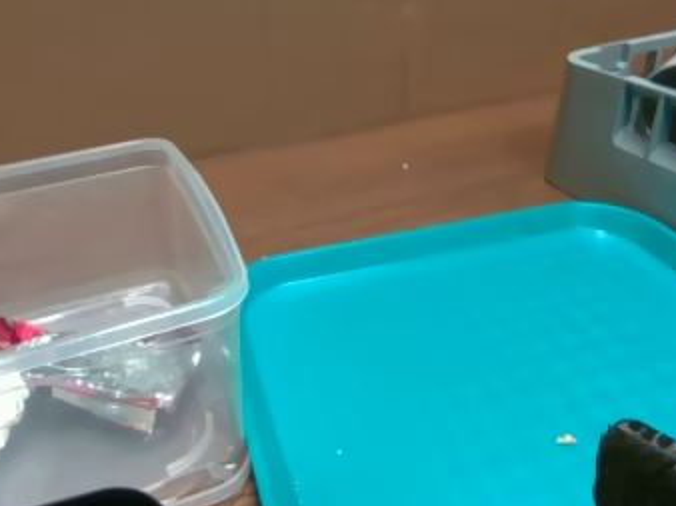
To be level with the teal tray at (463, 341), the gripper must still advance 9 in.
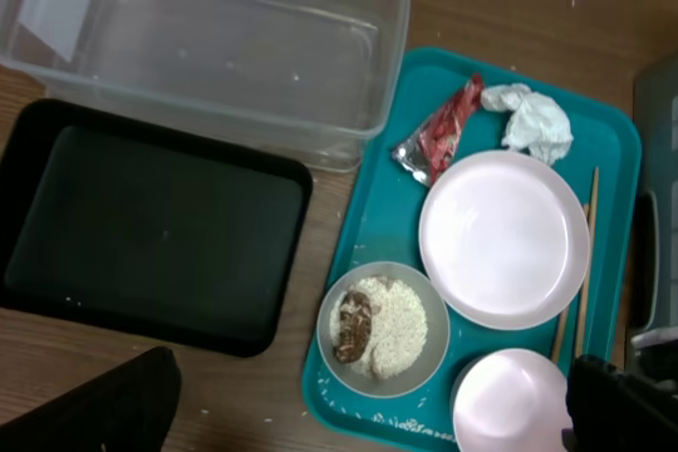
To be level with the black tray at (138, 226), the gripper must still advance 11 in.
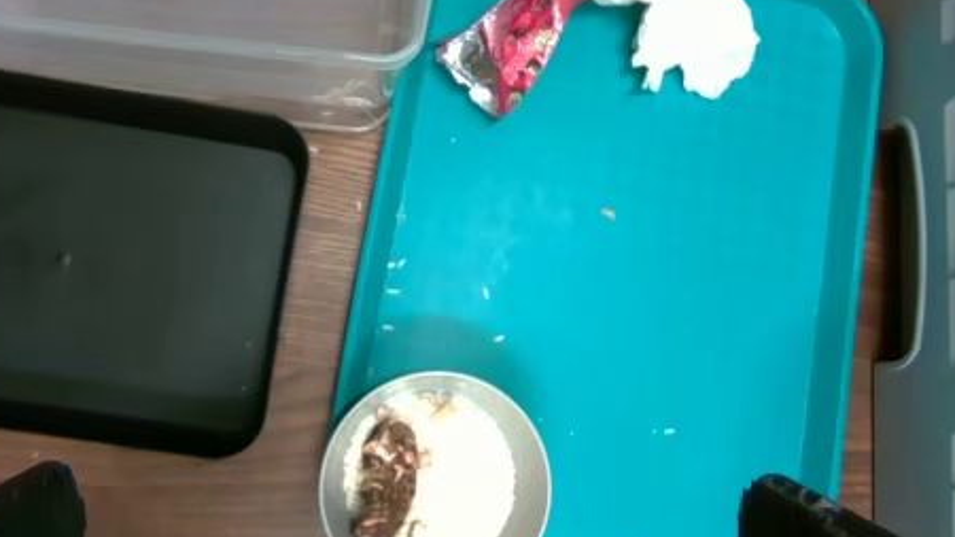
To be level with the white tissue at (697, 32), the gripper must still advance 14 in.
